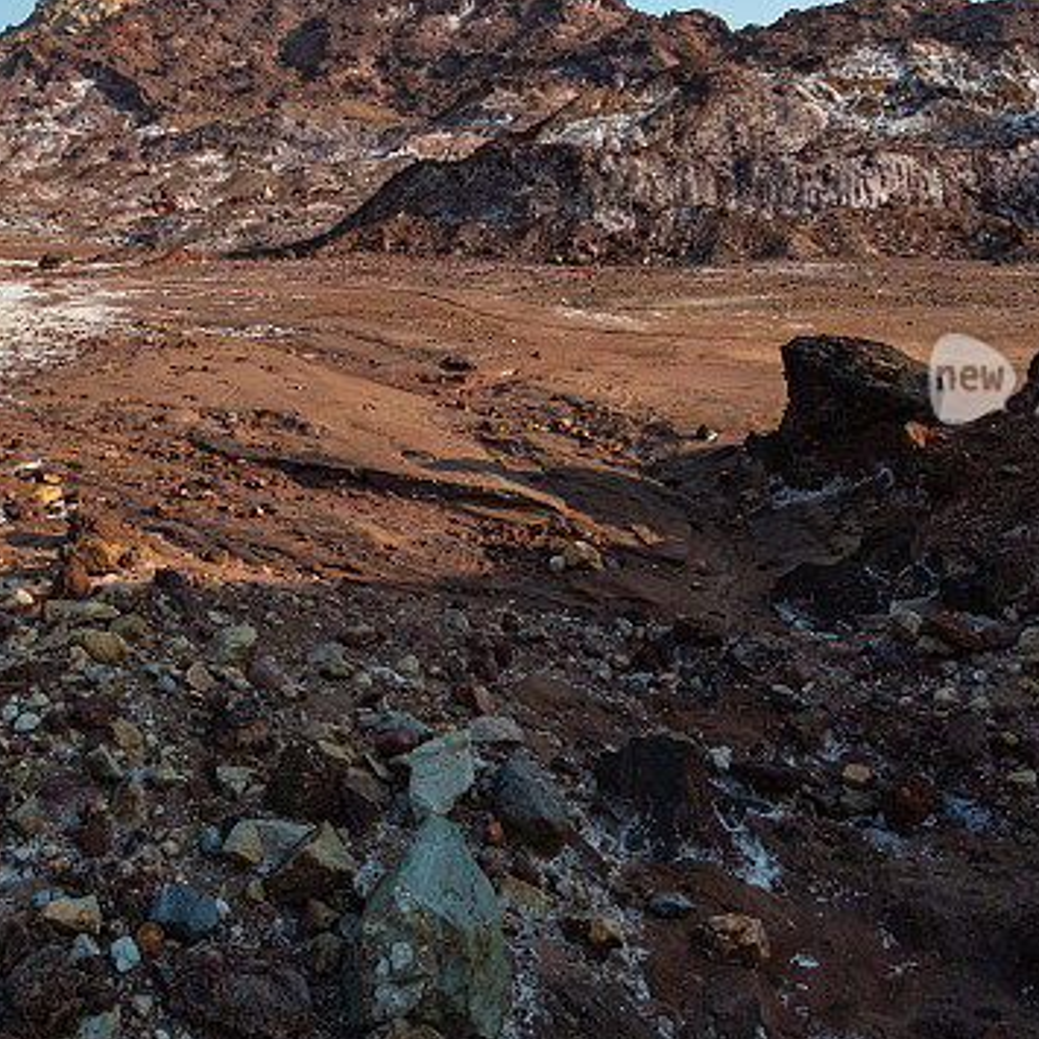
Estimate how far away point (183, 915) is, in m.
2.887
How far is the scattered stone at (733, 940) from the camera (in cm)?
331.0
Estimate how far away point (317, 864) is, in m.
3.080
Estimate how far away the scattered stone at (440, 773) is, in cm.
373.8
